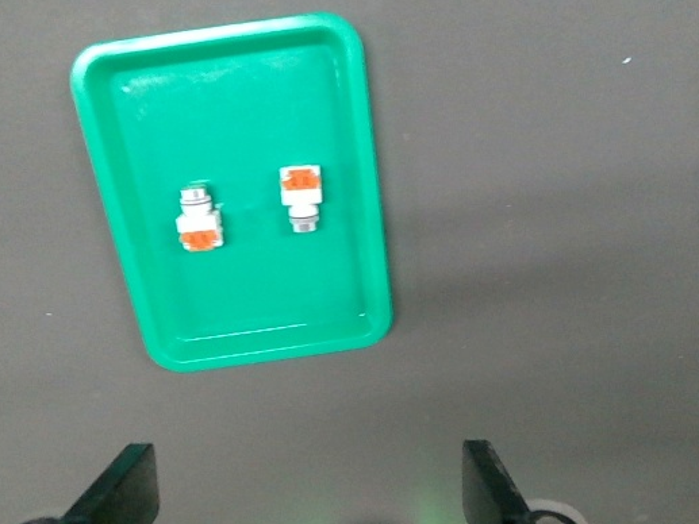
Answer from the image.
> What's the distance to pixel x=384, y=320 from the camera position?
Somewhere near 56.1cm.
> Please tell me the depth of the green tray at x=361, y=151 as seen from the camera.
Its depth is about 50.2cm.
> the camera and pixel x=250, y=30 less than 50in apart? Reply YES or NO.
YES
